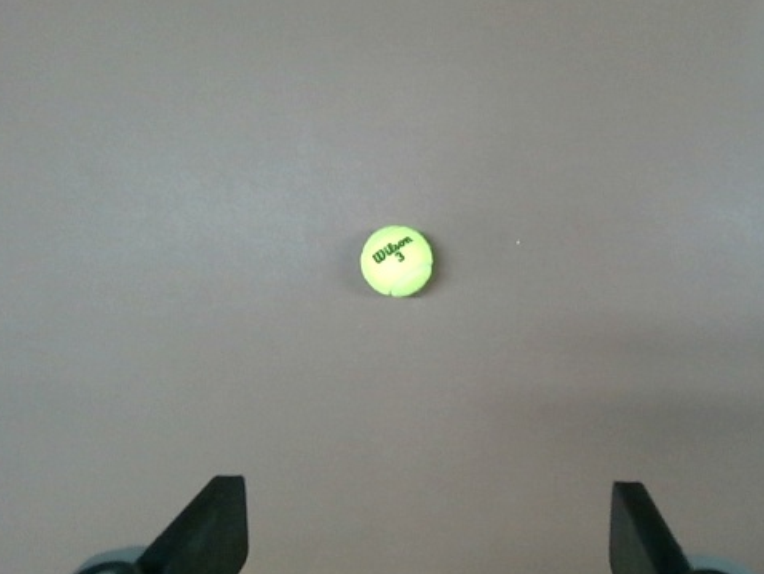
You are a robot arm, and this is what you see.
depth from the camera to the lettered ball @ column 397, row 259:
57.4 cm
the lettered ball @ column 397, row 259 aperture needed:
6.9 cm
